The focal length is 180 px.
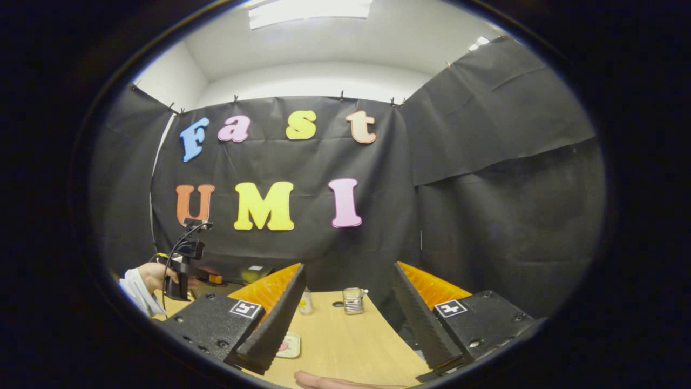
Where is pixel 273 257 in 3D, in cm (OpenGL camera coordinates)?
(-39.0, -35.6, -82.0)

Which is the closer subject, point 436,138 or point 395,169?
point 436,138

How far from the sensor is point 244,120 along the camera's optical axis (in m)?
0.869

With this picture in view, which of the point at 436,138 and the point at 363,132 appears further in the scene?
the point at 363,132

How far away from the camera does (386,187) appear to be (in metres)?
1.009

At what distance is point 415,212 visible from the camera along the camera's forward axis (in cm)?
98.6

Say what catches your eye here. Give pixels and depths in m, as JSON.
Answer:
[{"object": "oven", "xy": [243, 273], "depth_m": 0.510}]

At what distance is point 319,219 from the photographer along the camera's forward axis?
917 millimetres

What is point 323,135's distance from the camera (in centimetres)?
100.2

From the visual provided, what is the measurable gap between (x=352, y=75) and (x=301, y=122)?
1.112m

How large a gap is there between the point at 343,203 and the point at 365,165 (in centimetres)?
28.8

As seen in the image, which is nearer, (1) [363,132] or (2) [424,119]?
(2) [424,119]

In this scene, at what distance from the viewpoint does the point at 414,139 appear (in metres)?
0.998

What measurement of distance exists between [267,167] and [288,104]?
0.511m

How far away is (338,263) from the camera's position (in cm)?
89.4

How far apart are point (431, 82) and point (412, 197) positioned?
0.842m

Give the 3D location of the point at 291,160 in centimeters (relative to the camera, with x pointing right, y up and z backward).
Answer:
(-31.7, 24.6, -93.8)

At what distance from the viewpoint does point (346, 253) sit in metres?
0.914
